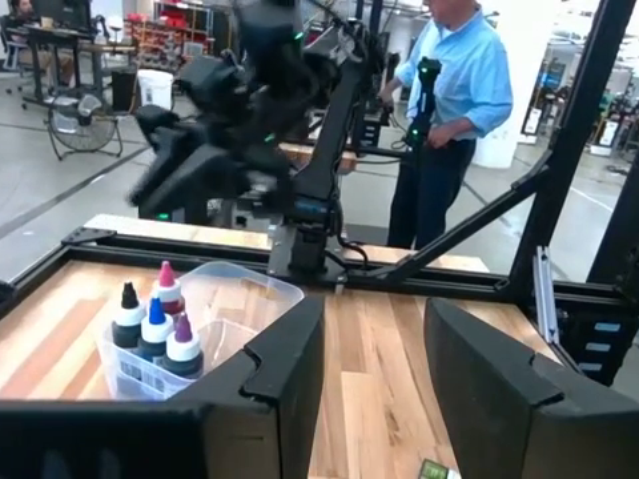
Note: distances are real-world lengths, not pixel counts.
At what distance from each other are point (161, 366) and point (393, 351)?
0.997ft

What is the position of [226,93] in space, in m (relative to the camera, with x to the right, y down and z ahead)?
(-0.080, -0.128, 0.383)

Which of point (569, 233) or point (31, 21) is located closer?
point (569, 233)

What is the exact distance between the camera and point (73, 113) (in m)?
4.310

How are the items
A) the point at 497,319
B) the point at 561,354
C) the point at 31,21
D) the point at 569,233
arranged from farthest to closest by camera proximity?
the point at 31,21 > the point at 569,233 > the point at 497,319 > the point at 561,354

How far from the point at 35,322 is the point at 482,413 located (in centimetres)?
60.7

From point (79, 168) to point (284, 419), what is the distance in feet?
13.647

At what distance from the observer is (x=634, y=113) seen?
4.039 meters

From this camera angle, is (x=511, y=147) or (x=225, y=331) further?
(x=511, y=147)

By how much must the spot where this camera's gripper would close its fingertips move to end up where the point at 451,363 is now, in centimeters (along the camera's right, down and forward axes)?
(1.0, 0.5, -2.5)

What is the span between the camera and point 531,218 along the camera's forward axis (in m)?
0.672

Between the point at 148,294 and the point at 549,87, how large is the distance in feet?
15.182

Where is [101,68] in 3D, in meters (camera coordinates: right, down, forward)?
(-2.310, -1.821, 4.707)

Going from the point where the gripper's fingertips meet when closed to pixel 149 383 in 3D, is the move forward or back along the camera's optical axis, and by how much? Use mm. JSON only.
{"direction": "forward", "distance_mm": 283}

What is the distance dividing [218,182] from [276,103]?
0.104m

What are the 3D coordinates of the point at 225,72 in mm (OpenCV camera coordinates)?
(-82, -147, 385)

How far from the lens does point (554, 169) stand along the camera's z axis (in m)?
0.635

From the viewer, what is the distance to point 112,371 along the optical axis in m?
0.432

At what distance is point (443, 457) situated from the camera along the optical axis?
42.1 cm

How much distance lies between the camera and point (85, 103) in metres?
4.380

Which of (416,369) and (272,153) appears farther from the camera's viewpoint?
(416,369)

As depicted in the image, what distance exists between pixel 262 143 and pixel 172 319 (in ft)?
0.616

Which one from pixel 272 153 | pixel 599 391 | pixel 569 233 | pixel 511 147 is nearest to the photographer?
pixel 599 391

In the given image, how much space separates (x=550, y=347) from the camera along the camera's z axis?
2.047 feet

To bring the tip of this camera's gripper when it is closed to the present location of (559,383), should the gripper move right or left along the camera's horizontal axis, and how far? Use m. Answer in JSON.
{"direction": "right", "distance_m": 0.019}

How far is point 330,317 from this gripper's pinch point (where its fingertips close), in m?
0.536

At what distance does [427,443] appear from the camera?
435 mm
